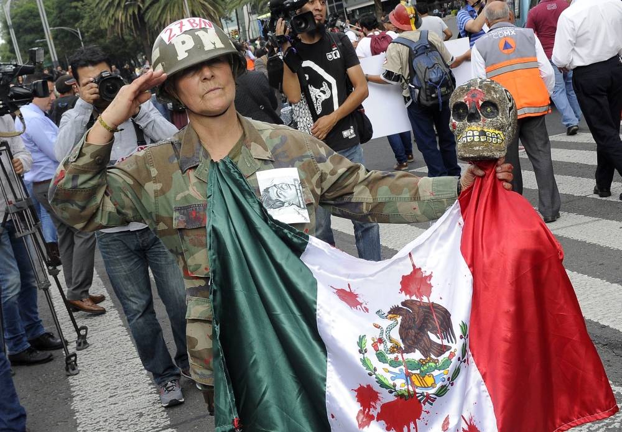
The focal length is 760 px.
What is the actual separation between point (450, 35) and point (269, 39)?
20.5 feet

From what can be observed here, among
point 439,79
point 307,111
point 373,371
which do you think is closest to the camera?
point 373,371

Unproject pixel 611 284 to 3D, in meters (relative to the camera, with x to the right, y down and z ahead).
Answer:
(2.14, 0.49, 5.39)

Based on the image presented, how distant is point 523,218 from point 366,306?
0.67 m

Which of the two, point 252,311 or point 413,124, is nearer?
point 252,311

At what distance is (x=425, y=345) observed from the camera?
2.73m

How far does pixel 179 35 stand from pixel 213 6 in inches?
2491

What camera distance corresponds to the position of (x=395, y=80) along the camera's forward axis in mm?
8438

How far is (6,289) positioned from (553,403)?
4171 millimetres

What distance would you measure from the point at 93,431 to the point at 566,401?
3.08m

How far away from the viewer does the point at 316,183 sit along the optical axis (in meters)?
2.99

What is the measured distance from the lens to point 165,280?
15.5ft

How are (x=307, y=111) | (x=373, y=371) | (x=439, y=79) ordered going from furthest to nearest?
1. (x=439, y=79)
2. (x=307, y=111)
3. (x=373, y=371)

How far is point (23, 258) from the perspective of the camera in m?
6.13

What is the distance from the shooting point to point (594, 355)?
2.79 metres

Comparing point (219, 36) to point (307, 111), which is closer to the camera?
point (219, 36)

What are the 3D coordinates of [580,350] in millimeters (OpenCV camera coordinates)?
(989, 493, 2775)

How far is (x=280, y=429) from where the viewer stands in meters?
2.63

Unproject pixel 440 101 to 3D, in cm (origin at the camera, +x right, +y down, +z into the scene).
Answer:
(138, -122, 807)

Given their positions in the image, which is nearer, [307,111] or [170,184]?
[170,184]

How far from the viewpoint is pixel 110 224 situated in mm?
2916

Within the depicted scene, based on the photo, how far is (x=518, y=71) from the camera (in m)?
6.80

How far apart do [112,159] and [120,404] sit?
1.64 m
